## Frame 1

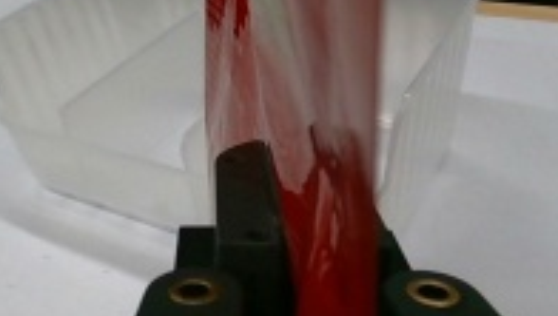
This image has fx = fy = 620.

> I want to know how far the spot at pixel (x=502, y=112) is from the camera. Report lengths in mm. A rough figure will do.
Approximately 366 millimeters.
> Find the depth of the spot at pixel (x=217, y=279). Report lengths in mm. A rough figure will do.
Approximately 76 millimeters.
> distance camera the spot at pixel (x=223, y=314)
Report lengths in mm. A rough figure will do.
Approximately 69 millimeters.
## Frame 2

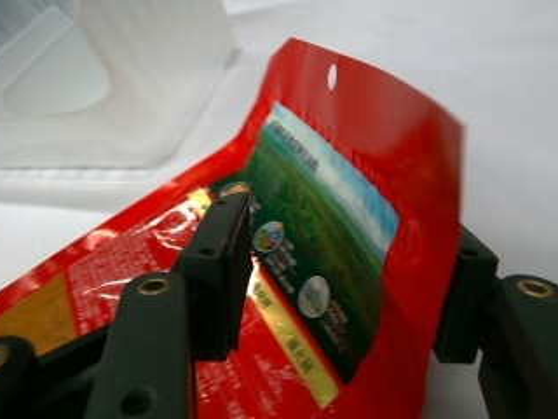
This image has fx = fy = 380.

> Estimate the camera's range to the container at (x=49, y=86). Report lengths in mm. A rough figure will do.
Approximately 241 millimeters.
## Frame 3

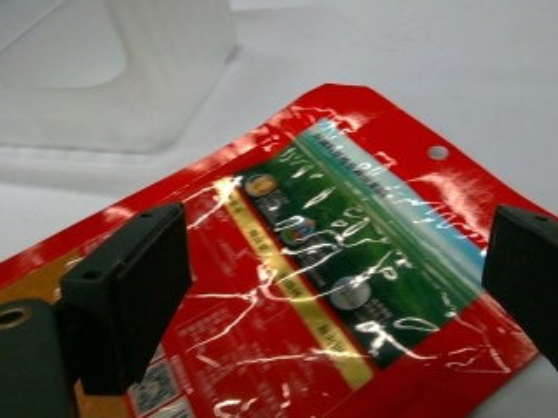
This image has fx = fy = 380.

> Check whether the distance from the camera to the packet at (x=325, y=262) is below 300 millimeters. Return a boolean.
True
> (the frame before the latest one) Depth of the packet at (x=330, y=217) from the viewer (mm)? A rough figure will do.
Approximately 130 millimeters.
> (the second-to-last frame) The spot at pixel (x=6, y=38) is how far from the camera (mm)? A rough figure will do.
Approximately 335 millimeters.
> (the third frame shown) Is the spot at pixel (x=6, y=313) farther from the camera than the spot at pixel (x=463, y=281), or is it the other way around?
The spot at pixel (x=463, y=281).
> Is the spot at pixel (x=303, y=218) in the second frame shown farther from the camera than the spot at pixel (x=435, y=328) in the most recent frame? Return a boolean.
True
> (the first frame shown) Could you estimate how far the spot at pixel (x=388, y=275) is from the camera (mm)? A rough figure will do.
Approximately 82 millimeters.
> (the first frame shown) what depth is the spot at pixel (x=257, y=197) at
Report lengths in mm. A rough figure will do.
Approximately 95 millimeters.
